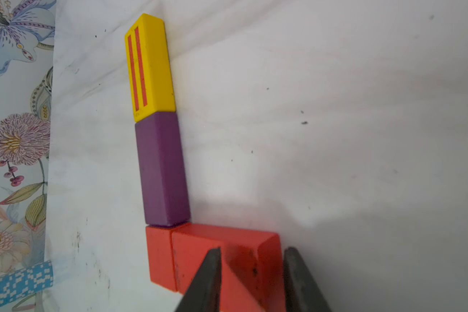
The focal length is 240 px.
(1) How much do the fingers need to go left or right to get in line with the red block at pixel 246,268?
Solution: 0.002 meters left
